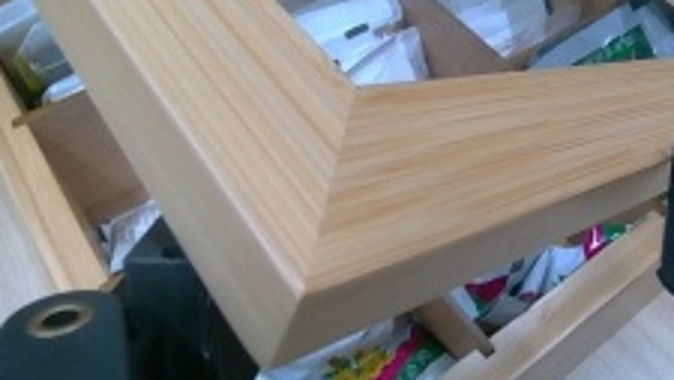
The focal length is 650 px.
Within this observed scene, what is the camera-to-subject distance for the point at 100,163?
0.792ft

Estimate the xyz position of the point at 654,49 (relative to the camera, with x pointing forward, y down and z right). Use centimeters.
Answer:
(23.0, -5.3, 12.0)

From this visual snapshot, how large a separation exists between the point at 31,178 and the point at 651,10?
21.6cm

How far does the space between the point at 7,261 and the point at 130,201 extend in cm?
5.2

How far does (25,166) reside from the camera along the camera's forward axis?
20.2cm

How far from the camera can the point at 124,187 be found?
0.258m

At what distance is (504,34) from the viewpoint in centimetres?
26.7

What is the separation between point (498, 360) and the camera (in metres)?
0.162

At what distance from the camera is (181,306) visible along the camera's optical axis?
0.073 meters

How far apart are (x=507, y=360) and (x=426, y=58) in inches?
5.07

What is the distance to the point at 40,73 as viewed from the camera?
0.868 ft

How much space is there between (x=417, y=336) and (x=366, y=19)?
12.0cm

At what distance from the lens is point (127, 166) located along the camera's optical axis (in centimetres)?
25.1

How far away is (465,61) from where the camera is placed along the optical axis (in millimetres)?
231

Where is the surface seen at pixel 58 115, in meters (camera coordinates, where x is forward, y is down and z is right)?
(0.217, -0.024, -0.087)

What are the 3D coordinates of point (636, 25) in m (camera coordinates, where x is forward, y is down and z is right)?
(0.228, -0.062, 0.112)

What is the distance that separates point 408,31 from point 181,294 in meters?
0.194
